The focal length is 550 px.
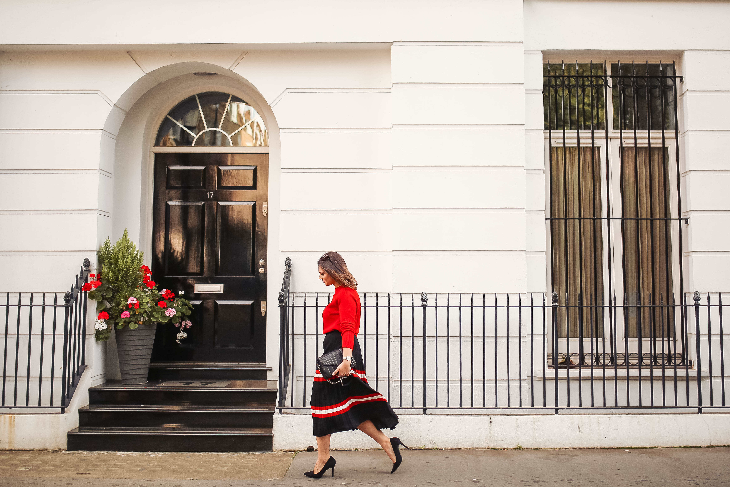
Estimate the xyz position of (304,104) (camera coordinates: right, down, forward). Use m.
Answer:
(-0.62, -1.42, 5.61)

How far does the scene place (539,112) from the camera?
5652mm

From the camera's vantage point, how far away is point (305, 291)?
5.43 m

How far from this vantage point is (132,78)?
5.66 m

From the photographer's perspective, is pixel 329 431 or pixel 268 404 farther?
pixel 268 404

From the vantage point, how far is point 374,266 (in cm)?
548

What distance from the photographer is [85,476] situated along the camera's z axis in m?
4.12

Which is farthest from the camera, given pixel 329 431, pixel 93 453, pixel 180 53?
pixel 180 53

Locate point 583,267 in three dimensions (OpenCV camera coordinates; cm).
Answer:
(230, 25, 577)

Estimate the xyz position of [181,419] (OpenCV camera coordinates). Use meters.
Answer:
(-1.67, 1.61, 4.99)

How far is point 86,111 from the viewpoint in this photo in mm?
5609

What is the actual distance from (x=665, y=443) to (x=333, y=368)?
10.2 feet

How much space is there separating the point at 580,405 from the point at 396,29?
4.03 meters

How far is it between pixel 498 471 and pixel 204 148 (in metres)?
4.45

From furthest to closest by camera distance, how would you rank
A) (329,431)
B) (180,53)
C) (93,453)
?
1. (180,53)
2. (93,453)
3. (329,431)

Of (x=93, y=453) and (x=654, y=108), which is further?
(x=654, y=108)

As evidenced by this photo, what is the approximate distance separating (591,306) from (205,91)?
15.3ft

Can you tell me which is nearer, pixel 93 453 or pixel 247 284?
pixel 93 453

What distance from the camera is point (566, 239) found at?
18.6ft

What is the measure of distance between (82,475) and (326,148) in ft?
11.6

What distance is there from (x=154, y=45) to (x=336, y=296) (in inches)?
135

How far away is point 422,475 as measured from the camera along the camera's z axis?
4.06m

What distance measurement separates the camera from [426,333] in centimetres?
511
